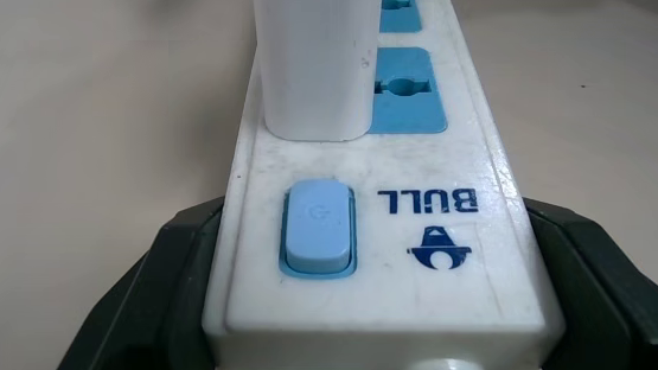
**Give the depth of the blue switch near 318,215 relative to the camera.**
8 centimetres

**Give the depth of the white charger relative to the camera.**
8 centimetres

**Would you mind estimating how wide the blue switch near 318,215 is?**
1 centimetre

